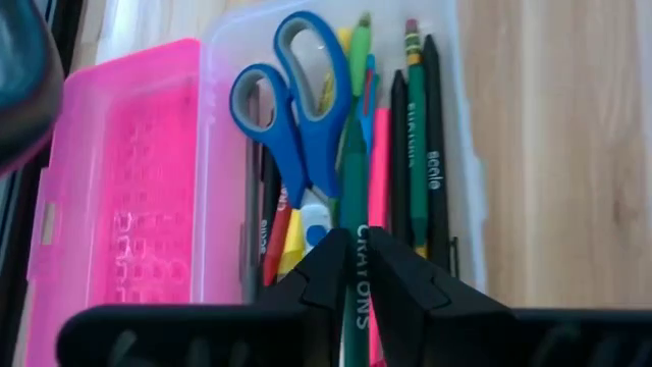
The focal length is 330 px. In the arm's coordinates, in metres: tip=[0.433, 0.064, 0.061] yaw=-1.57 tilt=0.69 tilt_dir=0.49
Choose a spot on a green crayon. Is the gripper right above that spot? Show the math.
Green crayon: at (357, 291)
Going straight down, the gripper lands at: (393, 253)
Error right in the image ~ 0.003 m
Error up in the image ~ -0.014 m
Image right, in the arm's axes = (cos(yaw), sin(yaw)) = (cos(-1.57), sin(-1.57)) = (0.001, -1.000)
Image up, in the arm's axes = (-sin(yaw), cos(yaw)) = (1.000, 0.001)
Move = error right * image right + error up * image up = 0.003 * (0.001, -1.000) + (-0.014) * (1.000, 0.001) = (-0.014, -0.003) m
Goal = tip + move = (0.433, 0.064) + (-0.014, -0.003) = (0.419, 0.061) m
Length of the move = sqrt((-0.014)**2 + (-0.003)**2) = 0.014 m
Lined up (within 0.02 m)? 0.014 < 0.02, so yes
